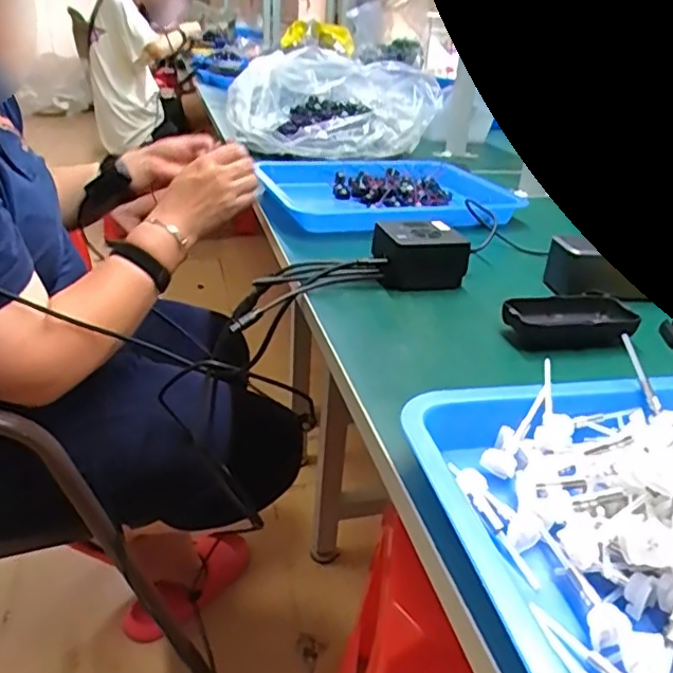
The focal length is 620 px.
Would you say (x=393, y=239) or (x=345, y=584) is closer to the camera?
(x=393, y=239)

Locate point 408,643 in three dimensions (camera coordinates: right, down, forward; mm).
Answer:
(67, 284, 573)

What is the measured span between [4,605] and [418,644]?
0.93m

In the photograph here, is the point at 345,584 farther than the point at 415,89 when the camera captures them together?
Yes

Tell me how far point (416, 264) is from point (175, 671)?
827 mm

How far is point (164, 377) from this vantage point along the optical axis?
78.5 centimetres

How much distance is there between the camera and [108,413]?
79.4 centimetres

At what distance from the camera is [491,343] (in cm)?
52.0

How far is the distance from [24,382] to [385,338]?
0.38 meters

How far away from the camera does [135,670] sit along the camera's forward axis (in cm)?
102.1

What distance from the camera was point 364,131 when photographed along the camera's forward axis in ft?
3.51

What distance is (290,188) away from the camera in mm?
919

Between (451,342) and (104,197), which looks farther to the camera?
(104,197)

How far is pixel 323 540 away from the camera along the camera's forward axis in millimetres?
1253

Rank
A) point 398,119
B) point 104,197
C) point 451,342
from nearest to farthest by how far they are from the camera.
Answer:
point 451,342 < point 104,197 < point 398,119

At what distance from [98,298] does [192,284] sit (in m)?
1.97

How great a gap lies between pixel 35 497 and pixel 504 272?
22.97 inches

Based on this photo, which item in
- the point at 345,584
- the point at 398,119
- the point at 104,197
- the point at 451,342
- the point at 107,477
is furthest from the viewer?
the point at 345,584

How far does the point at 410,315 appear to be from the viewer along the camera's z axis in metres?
0.56

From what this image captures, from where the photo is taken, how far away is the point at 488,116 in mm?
1350

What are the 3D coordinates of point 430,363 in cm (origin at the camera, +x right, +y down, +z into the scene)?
(7.4, 2.1, 48.7)

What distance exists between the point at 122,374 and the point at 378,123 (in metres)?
0.61

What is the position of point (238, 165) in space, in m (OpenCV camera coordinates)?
(-0.117, -0.204, 0.742)
